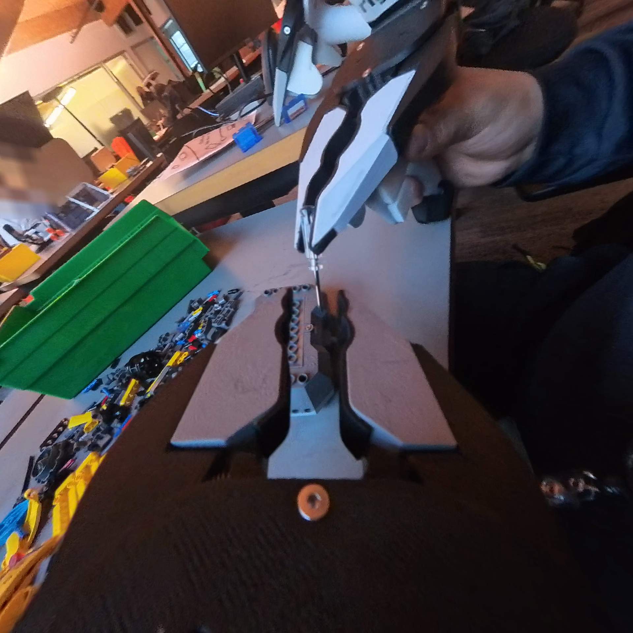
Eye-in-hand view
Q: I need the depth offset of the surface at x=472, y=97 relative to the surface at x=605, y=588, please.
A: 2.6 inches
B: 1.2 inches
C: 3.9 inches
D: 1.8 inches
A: A: 2.6 inches
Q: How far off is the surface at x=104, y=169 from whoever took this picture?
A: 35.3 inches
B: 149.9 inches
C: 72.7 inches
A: B: 149.9 inches
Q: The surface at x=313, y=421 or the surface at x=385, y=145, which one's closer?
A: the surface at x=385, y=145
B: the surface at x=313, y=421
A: A: the surface at x=385, y=145
